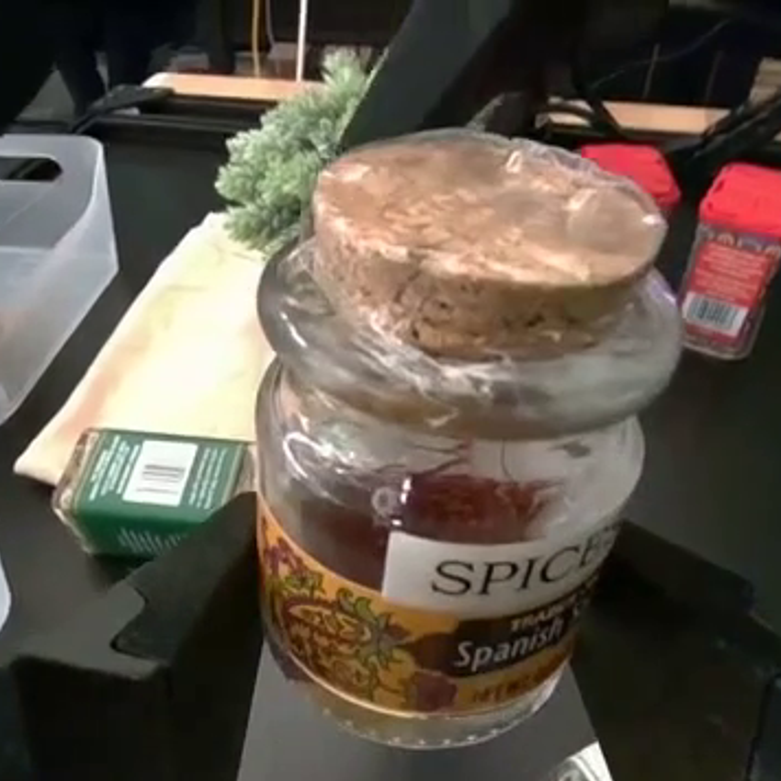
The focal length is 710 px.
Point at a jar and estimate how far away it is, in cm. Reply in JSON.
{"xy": [472, 319], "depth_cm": 5.7}
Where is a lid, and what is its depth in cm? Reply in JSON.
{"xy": [760, 200], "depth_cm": 36.1}
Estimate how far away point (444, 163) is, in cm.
7.4
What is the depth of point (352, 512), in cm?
6.6
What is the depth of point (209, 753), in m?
0.070
